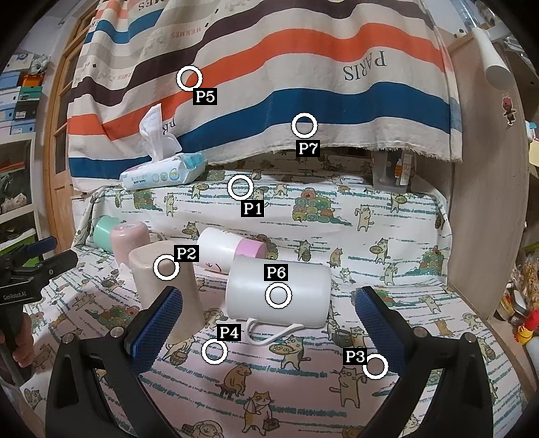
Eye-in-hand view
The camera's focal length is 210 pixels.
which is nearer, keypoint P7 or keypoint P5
keypoint P7
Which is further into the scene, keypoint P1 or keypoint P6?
keypoint P1
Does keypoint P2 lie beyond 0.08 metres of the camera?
yes
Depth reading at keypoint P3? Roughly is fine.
approximately 0.16 metres
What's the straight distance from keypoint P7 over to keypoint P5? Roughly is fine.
approximately 0.32 metres
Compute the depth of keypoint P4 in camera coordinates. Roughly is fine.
approximately 0.19 metres
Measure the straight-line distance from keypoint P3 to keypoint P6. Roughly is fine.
approximately 0.13 metres
